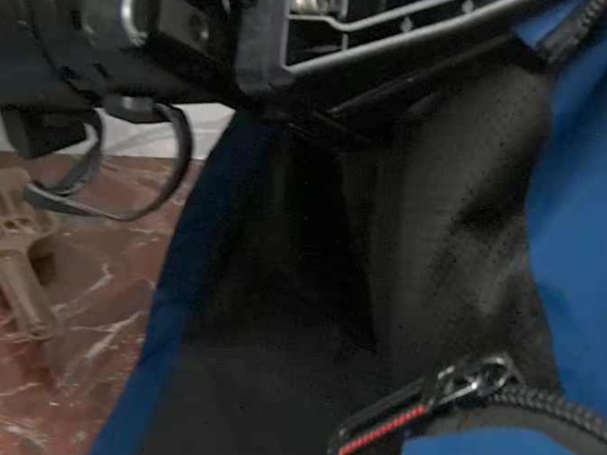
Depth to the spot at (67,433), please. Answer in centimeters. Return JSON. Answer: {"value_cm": 41.0}
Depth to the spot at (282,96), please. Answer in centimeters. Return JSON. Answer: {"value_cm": 15.6}
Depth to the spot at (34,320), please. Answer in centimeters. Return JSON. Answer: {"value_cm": 46.2}
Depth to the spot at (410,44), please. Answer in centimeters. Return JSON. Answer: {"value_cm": 14.2}
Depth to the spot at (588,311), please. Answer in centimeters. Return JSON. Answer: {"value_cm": 13.9}
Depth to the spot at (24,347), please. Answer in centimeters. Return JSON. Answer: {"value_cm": 46.1}
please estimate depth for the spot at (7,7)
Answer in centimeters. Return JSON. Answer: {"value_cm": 20.0}
